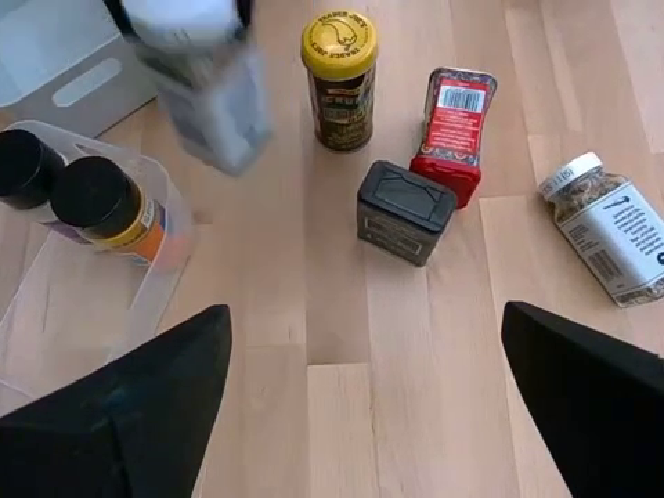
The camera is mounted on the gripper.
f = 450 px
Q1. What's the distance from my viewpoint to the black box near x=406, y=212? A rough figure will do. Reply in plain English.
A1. It's about 28cm away.

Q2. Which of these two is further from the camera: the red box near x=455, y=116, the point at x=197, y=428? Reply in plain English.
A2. The red box near x=455, y=116, I'd say.

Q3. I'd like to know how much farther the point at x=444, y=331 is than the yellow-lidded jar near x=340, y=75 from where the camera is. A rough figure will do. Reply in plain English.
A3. Estimated 5cm.

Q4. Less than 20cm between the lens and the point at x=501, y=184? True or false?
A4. False

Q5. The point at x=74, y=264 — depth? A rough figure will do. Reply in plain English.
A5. About 36cm from the camera.

